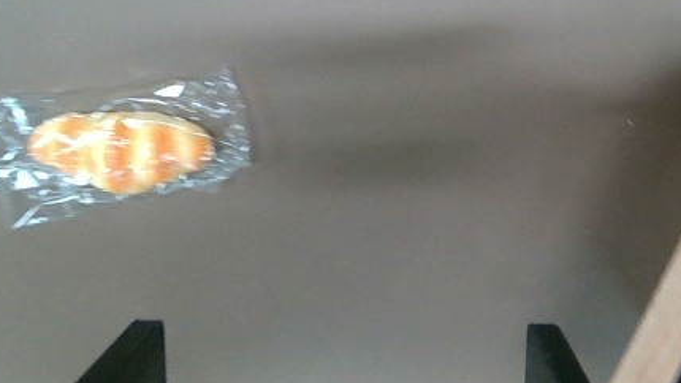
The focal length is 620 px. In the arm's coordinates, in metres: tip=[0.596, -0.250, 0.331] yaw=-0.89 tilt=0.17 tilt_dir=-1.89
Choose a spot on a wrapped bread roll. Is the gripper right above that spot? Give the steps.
Wrapped bread roll: at (113, 147)
Going straight down, the gripper lands at: (328, 44)
Error right in the picture: about -0.159 m
Error up in the picture: about -0.064 m
Picture right, in the arm's axes = (cos(yaw), sin(yaw)) = (cos(-0.89), sin(-0.89)) = (0.629, -0.777)
Picture up, in the arm's axes = (-sin(yaw), cos(yaw)) = (0.777, 0.629)
Move = error right * picture right + error up * picture up = -0.159 * (0.629, -0.777) + (-0.064) * (0.777, 0.629) = (-0.150, 0.083) m
New position = tip + move = (0.596, -0.250) + (-0.150, 0.083) = (0.446, -0.167) m
Distance to move = sqrt((-0.150)^2 + 0.083^2) = 0.171 m
Lined up (within 0.02 m)? 0.171 >= 0.02, so no
